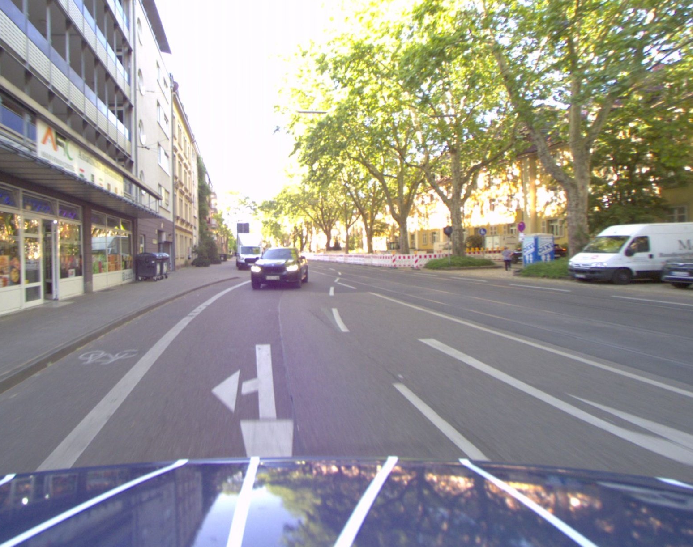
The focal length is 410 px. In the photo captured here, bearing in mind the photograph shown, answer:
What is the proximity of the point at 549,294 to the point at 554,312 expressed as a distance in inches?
192

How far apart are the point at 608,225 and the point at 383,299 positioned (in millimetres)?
21581

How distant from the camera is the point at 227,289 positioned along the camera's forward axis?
17.2 m

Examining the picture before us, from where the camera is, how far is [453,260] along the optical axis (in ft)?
106

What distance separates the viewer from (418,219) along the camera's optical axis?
2604 inches

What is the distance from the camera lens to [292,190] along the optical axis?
225 feet

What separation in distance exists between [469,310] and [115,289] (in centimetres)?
1290

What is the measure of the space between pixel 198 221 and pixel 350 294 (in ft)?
123

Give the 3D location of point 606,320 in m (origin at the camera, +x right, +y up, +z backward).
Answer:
(5.45, -1.00, -10.61)

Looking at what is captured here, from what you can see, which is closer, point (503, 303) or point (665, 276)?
point (503, 303)

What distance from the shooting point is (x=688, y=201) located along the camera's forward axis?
30.6 meters

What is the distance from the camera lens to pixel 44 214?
429 inches

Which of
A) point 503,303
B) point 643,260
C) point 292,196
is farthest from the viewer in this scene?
point 292,196

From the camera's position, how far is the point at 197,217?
46.2 metres

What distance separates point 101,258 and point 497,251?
36.5 m

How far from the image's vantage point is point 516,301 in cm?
1413

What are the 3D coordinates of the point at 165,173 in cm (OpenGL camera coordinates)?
(-1284, 701, -2631)

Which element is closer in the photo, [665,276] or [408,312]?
[408,312]

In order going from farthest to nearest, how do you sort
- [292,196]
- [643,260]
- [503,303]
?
[292,196], [643,260], [503,303]

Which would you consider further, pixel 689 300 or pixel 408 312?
pixel 689 300

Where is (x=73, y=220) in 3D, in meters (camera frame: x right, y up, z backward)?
(-9.98, 1.91, -12.92)

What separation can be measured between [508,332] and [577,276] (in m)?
12.0

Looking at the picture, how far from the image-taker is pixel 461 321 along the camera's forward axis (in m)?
10.1
